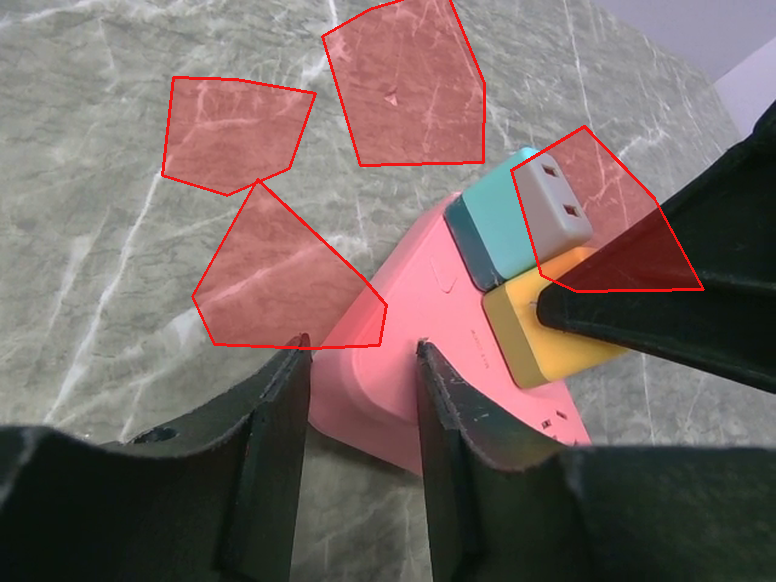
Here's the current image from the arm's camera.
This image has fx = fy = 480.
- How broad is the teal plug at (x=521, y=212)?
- Approximately 4.8 cm
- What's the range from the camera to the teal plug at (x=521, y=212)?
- Approximately 17.8 cm
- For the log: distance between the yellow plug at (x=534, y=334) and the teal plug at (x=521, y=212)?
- Approximately 4.6 cm
